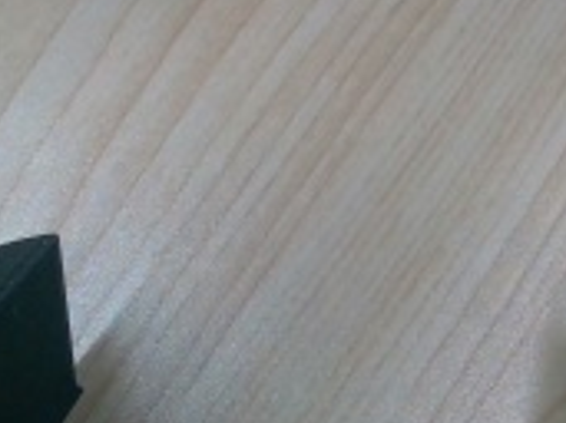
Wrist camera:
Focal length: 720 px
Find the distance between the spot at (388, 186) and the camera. I'd say 118 mm.
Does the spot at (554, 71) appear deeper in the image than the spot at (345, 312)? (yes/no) yes
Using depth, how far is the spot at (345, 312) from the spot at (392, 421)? Approximately 18 mm.
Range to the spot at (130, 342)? Maybe 105 mm.
